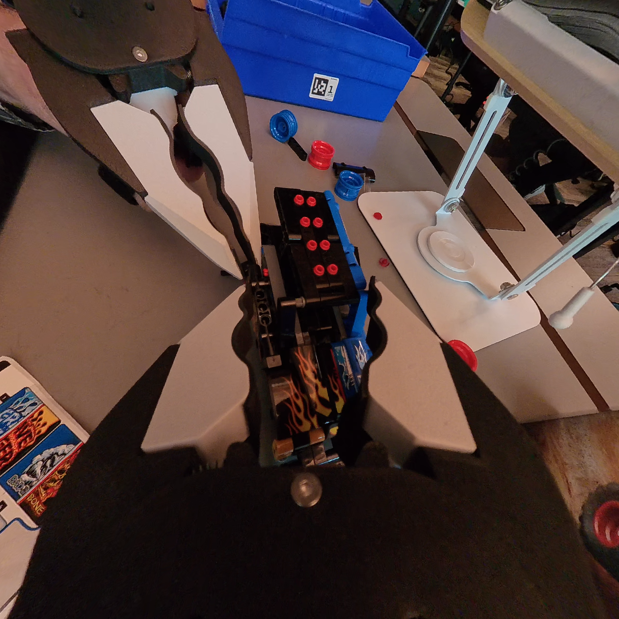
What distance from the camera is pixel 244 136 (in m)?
0.151

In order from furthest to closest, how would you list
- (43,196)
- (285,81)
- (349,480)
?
(285,81)
(43,196)
(349,480)

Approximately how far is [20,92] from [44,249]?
9.4cm

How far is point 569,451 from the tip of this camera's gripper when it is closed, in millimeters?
219

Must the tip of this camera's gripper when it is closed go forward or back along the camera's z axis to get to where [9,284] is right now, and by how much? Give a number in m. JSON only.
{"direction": "forward", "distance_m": 0.020}

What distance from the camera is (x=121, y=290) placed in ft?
0.627

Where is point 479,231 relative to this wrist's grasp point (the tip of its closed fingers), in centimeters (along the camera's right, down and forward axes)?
(24.4, -9.8, 22.1)

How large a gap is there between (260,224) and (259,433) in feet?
0.449

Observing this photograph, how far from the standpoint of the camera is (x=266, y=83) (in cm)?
37.1

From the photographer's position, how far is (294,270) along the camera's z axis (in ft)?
0.461

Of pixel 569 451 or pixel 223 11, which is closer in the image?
pixel 569 451

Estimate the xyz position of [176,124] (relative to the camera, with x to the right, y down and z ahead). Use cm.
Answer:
(-8.0, -11.1, 15.6)

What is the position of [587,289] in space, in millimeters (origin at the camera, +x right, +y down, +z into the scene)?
(148, -11, 138)

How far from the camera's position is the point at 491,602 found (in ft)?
0.123

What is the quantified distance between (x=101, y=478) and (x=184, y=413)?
0.019 metres

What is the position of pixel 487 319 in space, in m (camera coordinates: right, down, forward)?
(0.191, 0.011, 0.280)

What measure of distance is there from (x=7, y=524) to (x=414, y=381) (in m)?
0.194

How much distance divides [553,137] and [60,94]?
1.970 metres

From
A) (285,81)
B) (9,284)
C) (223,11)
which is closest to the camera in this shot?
(9,284)

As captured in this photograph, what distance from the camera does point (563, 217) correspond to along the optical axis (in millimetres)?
1535

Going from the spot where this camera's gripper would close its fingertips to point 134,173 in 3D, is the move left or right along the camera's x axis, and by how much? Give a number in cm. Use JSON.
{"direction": "left", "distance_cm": 8.7}

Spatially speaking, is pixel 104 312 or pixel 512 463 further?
pixel 104 312

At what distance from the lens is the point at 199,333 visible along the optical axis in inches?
3.69

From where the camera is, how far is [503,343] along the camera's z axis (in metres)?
0.273

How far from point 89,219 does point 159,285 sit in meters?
0.084

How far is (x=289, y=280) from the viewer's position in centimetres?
15.0

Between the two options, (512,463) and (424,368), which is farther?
(424,368)
